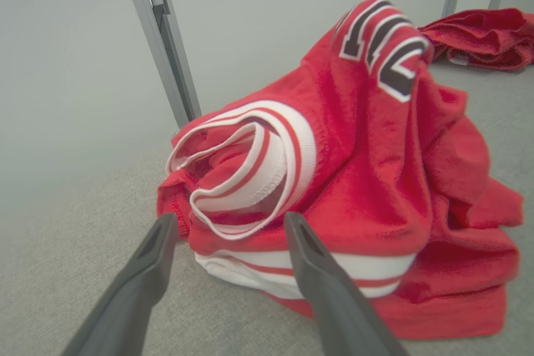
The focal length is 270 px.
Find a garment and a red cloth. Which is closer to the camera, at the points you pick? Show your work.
Garment: at (349, 146), depth ~ 12.2 cm
Red cloth: at (502, 39), depth ~ 27.2 cm
Comparison: 12.2 < 27.2
Answer: garment
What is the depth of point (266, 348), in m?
0.135
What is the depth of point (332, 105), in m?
0.128
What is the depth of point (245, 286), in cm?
16.1
